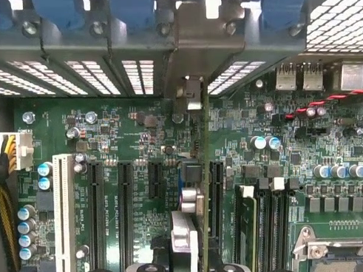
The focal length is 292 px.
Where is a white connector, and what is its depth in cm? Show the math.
Position in the image: (65, 216)
Edge pixels: (54, 219), (74, 219)
Span in the image = 74 - 54 = 20 px
True span ≈ 1.3 cm
Depth = focal length × true span / span in the image = 292 × 1.3 / 20 = 19.0 cm
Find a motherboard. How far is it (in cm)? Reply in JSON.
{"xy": [132, 132], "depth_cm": 19.9}
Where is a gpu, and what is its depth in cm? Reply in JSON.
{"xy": [199, 199], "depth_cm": 13.6}
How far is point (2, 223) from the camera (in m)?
0.187
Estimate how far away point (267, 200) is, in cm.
20.1
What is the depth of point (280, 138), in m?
0.204
